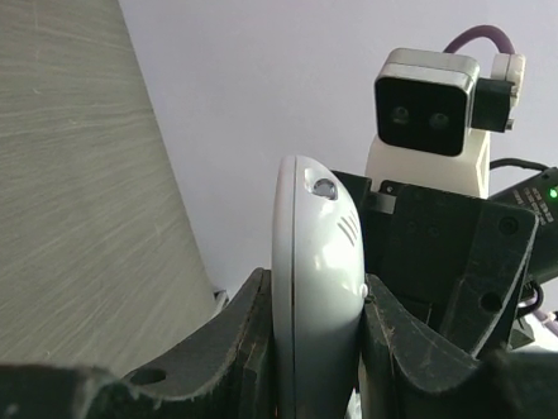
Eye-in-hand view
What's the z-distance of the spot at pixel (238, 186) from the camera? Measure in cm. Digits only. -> 75.3
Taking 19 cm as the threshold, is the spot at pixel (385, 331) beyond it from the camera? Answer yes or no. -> No
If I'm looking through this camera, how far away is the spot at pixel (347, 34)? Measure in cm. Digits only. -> 69.9
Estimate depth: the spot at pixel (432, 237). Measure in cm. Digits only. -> 21.2
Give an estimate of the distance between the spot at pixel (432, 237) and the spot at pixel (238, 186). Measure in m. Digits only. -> 0.558
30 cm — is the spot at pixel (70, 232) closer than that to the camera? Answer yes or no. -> No
